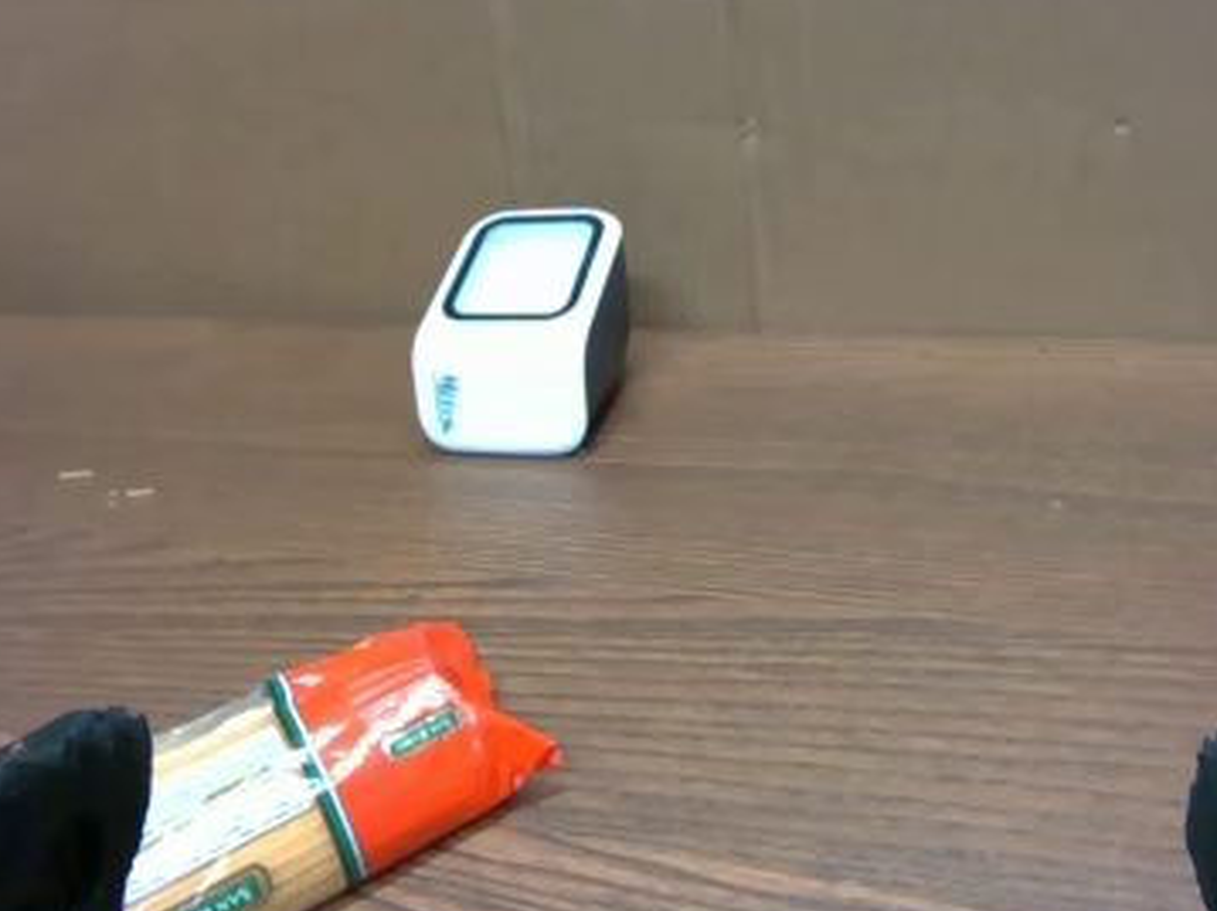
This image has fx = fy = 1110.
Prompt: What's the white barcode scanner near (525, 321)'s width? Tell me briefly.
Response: I'd put it at 0.106 meters.

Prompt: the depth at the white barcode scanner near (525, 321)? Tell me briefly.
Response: The white barcode scanner near (525, 321) sits about 0.539 meters away.

